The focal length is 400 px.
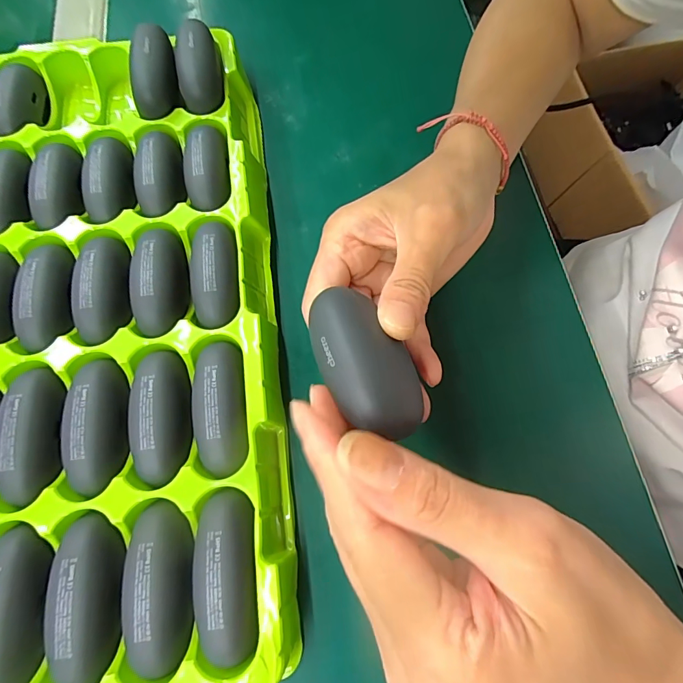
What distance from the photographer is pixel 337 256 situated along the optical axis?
0.189m

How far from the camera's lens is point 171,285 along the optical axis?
0.712 feet

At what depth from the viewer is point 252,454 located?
18.8 cm

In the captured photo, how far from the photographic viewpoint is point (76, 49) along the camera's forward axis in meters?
0.280

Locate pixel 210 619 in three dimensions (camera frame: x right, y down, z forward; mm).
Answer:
(-52, 110, 157)

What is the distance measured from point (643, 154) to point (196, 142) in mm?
725

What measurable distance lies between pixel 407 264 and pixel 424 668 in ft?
0.452

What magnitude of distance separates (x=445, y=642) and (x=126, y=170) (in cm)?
28.5

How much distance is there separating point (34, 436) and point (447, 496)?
0.629ft

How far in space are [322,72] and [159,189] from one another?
18.1cm

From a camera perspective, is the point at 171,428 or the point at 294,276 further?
the point at 294,276

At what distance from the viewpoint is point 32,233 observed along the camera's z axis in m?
0.227

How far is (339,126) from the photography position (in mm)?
297

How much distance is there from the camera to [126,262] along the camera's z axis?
0.229 m

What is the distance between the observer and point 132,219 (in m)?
0.231

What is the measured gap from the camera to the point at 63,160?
9.73 inches

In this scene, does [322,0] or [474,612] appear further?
[322,0]

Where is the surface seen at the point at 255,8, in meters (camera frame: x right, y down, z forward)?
(-0.072, -0.278, 0.332)

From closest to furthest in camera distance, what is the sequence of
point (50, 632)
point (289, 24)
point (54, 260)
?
point (50, 632), point (54, 260), point (289, 24)

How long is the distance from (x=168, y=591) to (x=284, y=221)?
213 mm

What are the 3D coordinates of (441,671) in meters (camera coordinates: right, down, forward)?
(0.025, 0.081, 0.098)

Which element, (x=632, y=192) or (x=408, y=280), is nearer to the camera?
(x=408, y=280)

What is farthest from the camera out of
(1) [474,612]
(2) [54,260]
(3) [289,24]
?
(3) [289,24]
